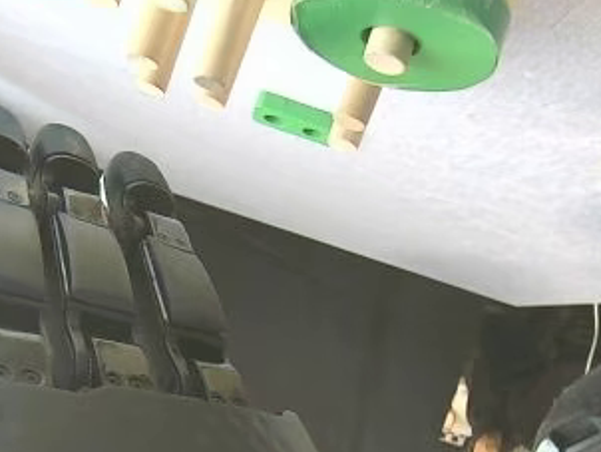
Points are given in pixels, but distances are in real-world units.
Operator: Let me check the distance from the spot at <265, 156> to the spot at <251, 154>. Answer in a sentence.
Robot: The spot at <251, 154> lies at a distance from the spot at <265, 156> of about 1.3 cm.
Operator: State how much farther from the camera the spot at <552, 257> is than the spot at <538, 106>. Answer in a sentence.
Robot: Seen from the camera, the spot at <552, 257> lies further off than the spot at <538, 106> by about 23.0 cm.
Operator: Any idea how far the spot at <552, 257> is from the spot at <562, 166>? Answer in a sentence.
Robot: distance from the spot at <552, 257> to the spot at <562, 166> is roughly 19.6 cm
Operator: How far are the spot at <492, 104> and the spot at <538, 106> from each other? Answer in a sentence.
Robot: The straight-line distance between the spot at <492, 104> and the spot at <538, 106> is 1.8 cm.
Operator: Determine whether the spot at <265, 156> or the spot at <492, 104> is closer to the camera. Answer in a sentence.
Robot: Out of the spot at <265, 156> and the spot at <492, 104>, closest to the camera is the spot at <492, 104>.
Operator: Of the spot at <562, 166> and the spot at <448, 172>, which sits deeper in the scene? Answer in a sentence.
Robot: Between the spot at <562, 166> and the spot at <448, 172>, the object deeper in the scene is the spot at <448, 172>.
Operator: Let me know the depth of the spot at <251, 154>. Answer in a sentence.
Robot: The estimated depth of the spot at <251, 154> from the camera is 50.6 cm.
